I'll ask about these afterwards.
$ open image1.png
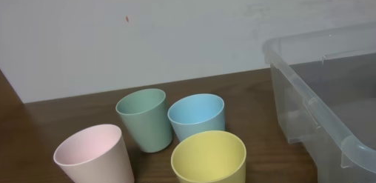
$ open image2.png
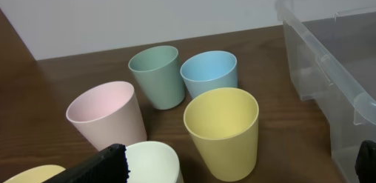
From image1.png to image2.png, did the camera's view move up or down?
down

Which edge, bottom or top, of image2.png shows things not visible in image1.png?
bottom

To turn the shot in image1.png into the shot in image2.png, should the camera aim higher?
no

